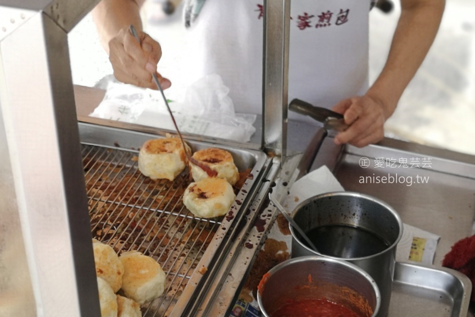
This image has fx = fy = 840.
Prompt: From where the camera stands, is the plastic wrapper at (184, 105) or the cooking tool handle at (162, 92) closer?
Response: the cooking tool handle

Prompt: Report the depth value at the stainless steel pot at (352, 235).
Response: 114.5 cm

Prompt: Is it pixel (360, 294) or pixel (94, 172) that's farther from the camera?
Response: pixel (94, 172)

Prompt: dist pixel (280, 284) to the stainless steel pot at (352, 235)?
Response: 17.1 cm

Prompt: What is the true 3D distance from the plastic wrapper at (184, 105) to the cooking tool handle at (162, 92)?
Response: 32.7 cm

